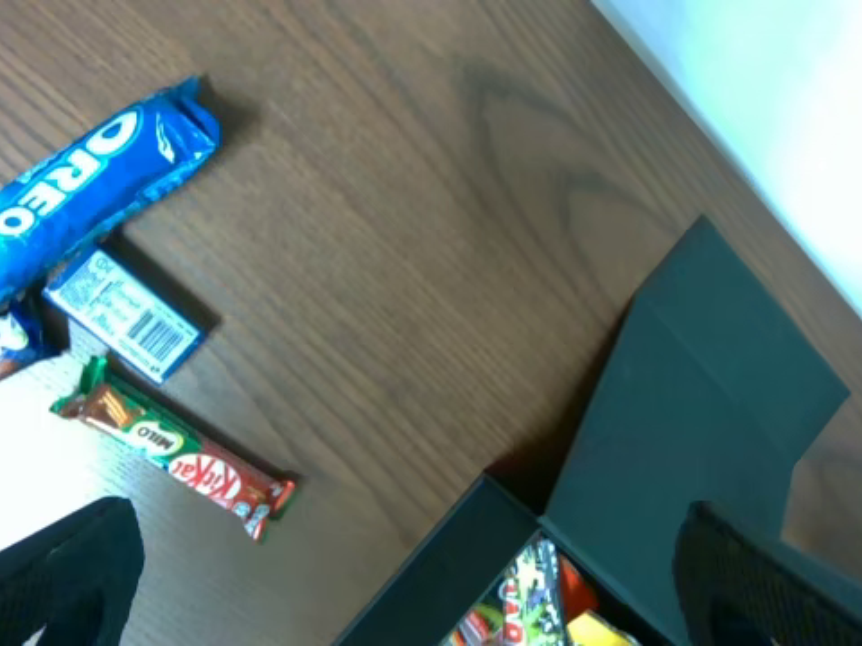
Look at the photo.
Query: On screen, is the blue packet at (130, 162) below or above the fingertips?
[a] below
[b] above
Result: [b] above
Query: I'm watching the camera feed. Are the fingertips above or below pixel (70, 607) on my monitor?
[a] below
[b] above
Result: [b] above
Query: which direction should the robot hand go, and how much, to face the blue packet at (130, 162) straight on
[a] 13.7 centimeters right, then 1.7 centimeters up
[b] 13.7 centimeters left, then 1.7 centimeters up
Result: [b] 13.7 centimeters left, then 1.7 centimeters up
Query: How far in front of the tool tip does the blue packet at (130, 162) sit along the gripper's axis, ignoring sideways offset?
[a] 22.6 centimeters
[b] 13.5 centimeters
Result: [a] 22.6 centimeters
